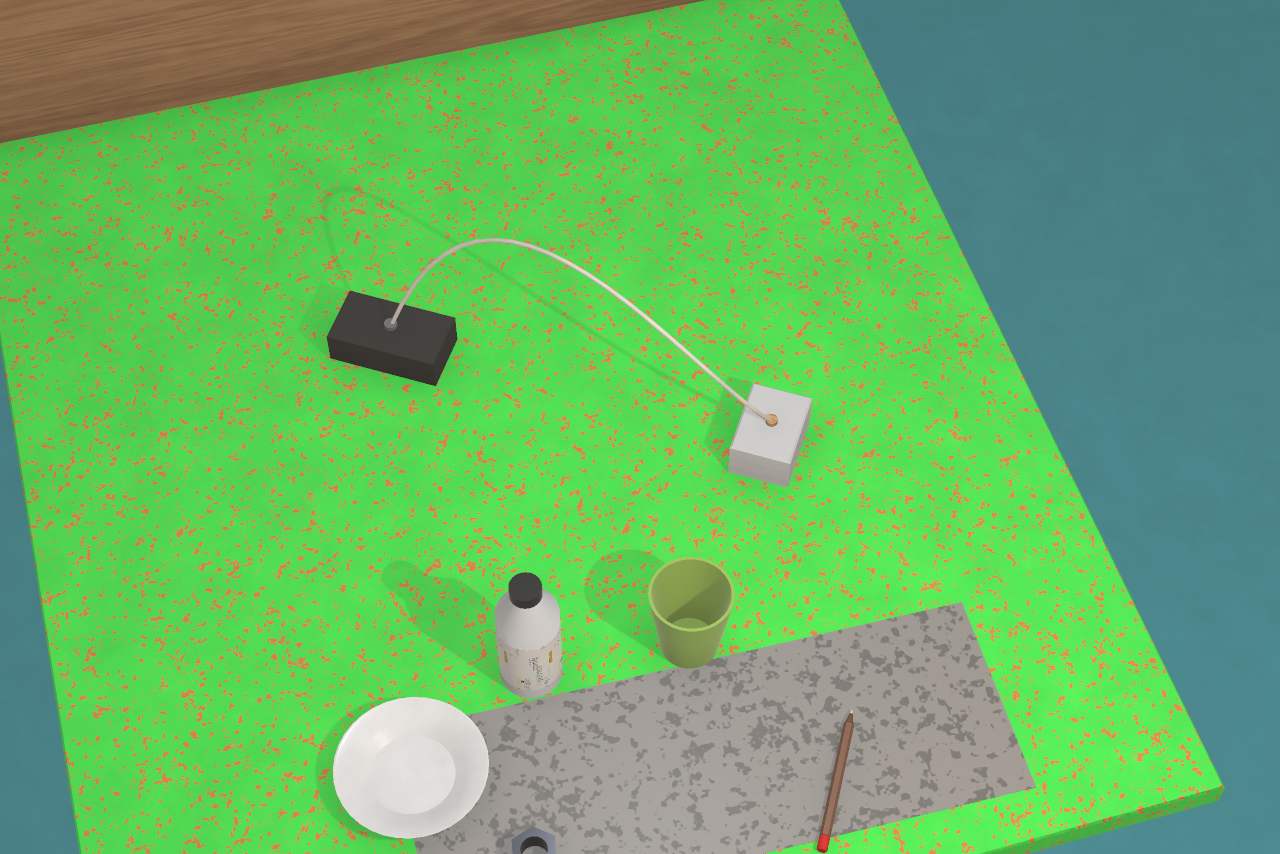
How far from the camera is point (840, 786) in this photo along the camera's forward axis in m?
1.978

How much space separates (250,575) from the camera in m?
2.111

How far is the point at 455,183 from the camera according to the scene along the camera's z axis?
2403 mm

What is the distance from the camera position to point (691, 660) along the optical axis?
2036 millimetres

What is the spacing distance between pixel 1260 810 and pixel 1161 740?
0.824 m

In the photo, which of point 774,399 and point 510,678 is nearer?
point 510,678

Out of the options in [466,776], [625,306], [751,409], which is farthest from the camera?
[625,306]

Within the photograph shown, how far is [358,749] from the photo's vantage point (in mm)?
1990

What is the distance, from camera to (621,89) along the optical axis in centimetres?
248.6

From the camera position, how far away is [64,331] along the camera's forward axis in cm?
228.1

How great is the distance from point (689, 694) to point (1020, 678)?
0.312m

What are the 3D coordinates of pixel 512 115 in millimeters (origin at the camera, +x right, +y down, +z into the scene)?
(-144, -352, 2462)

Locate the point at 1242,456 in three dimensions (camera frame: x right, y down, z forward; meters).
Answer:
(0.848, 0.042, 3.068)

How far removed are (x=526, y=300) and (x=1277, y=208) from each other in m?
1.514

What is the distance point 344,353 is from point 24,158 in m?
0.474

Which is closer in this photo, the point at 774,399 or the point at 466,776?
the point at 466,776

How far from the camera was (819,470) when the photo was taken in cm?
218.6

